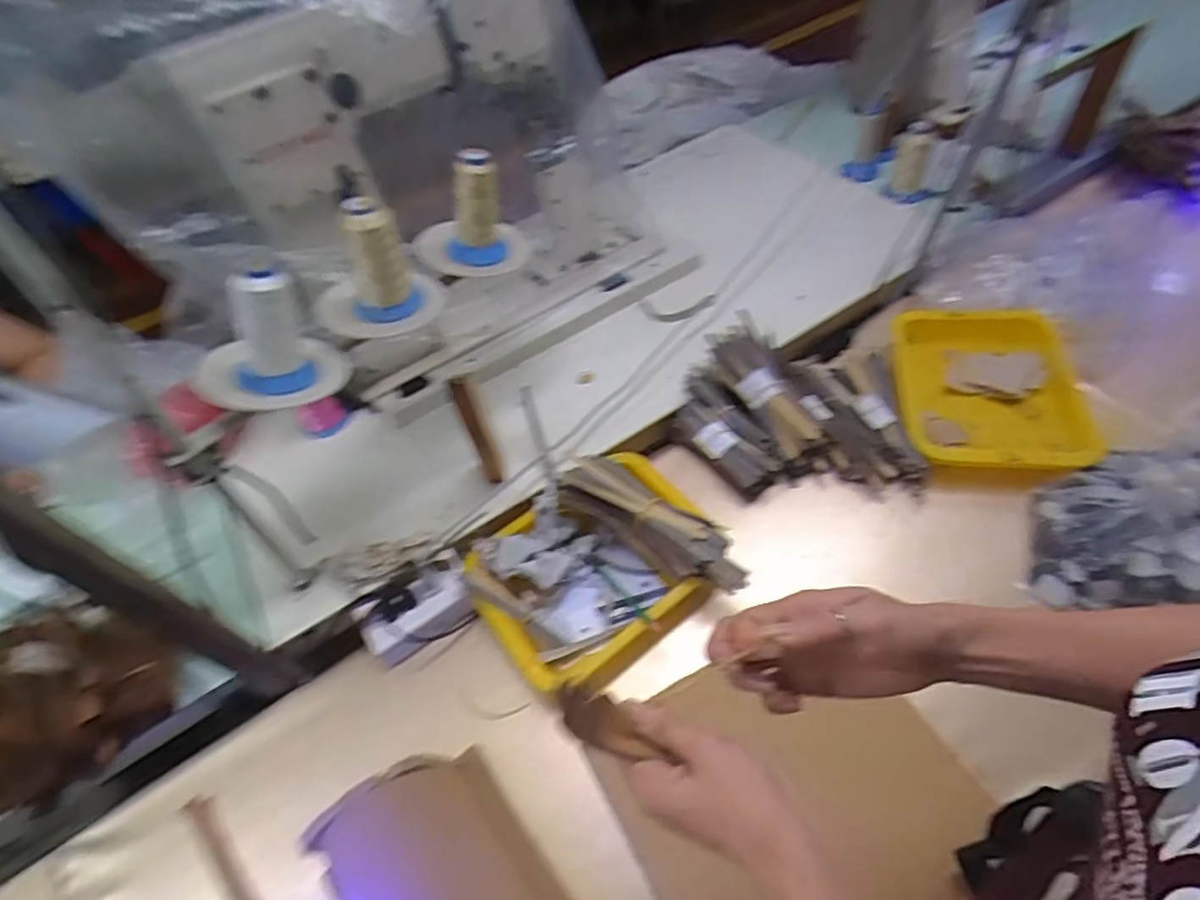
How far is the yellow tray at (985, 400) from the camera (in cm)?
79.3
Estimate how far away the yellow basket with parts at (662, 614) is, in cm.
66.6
